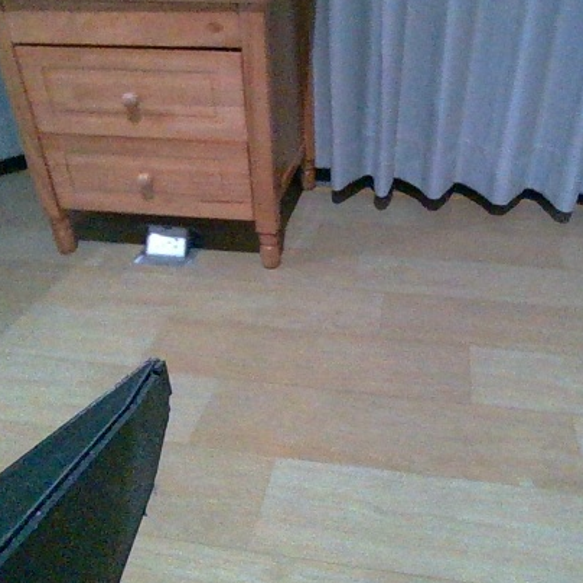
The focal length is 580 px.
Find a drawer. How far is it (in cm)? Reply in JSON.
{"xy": [126, 93], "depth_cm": 89.8}
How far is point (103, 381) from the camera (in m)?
0.843
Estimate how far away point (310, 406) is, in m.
0.817
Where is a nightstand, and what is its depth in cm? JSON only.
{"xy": [160, 85], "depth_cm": 88.7}
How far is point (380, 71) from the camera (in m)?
1.080
